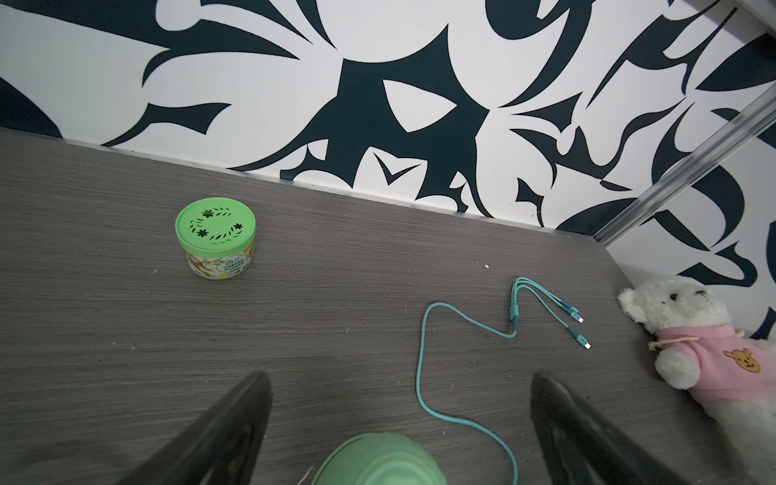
> In which direction, rightward or leftward from the camera, would a sideways sweep of the green jar bring it into contact with the dome?
rightward
> If an ultrasonic sensor beside the lens pinged both, which echo would return first: the green jar or the dome?
the dome
> After a vertical cut through the gripper's center, which piece, left or right, should I keep to get rid of the green jar?
right
> To touch the dome, would the camera have to travel farther than the green jar is from it?
no
